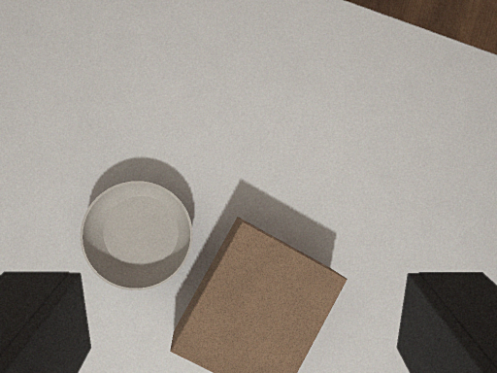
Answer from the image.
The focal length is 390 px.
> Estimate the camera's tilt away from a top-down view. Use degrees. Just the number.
7
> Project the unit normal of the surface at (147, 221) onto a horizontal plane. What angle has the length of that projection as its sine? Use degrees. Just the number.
0
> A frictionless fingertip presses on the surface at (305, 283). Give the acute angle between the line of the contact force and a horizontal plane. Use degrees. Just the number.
90
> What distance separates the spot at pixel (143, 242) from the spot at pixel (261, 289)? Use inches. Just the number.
4
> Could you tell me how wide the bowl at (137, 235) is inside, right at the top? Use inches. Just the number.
3
